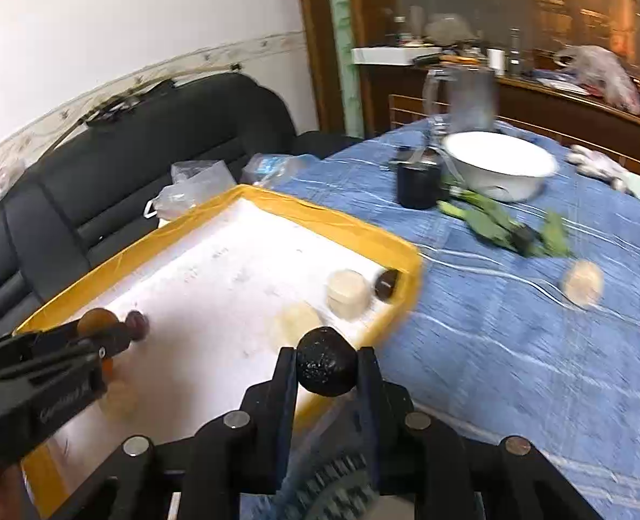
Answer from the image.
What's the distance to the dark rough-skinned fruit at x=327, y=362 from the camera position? Approx. 10.8 centimeters
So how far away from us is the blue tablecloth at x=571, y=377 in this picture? Approx. 17.8 centimeters
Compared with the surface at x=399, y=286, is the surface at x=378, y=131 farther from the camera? Yes
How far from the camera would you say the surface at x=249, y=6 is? Approx. 110.9 centimeters
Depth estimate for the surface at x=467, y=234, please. Approx. 31.8 centimeters
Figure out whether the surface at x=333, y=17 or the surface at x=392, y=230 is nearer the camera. The surface at x=392, y=230
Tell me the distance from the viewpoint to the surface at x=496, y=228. Approx. 29.3 centimeters
